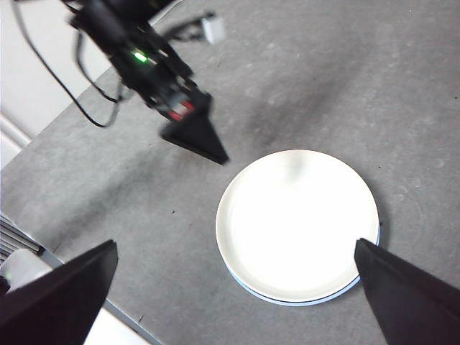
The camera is 401 mm above the table.
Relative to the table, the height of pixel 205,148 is 146 mm.
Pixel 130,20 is 268 mm above the table.
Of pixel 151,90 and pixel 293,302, pixel 151,90 is higher.
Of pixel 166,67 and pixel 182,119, pixel 182,119 is lower.
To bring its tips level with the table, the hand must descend 289 mm.
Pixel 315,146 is 0 mm above the table.
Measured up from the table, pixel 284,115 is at 0 mm.
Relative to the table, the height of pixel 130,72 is 233 mm.
